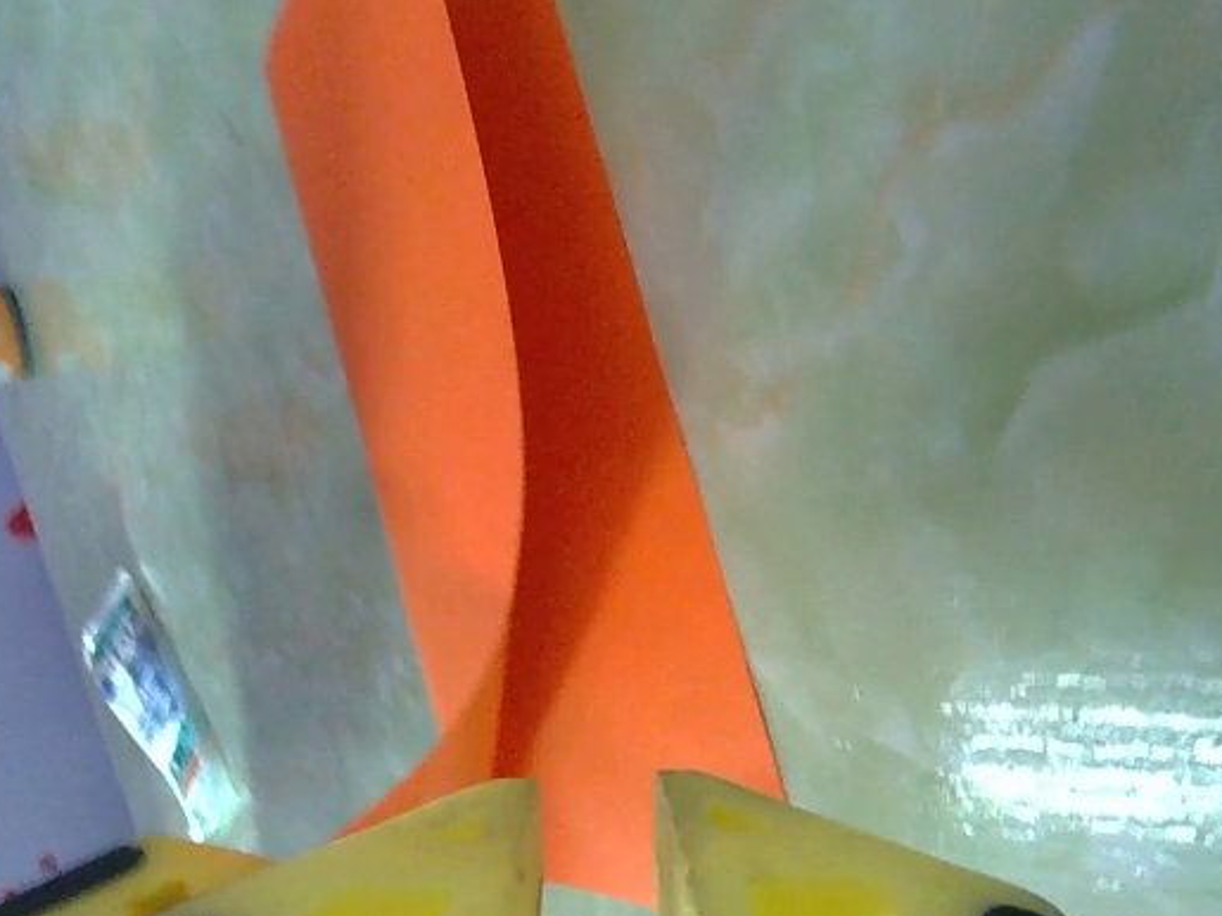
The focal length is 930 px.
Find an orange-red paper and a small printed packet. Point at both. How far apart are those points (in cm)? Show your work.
Orange-red paper: at (535, 480), depth ≈ 17.8 cm
Small printed packet: at (129, 651), depth ≈ 44.7 cm
Difference in the image plane ≈ 22.9 cm
Depth difference = 44.7 - 17.8 = 26.9 cm
Straight-line distance = √(difference in the image plane² + depth difference²) = √(22.9² + 26.9²) = 35.3 cm
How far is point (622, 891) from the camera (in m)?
0.190
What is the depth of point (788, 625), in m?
0.140
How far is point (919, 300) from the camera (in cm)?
11.2
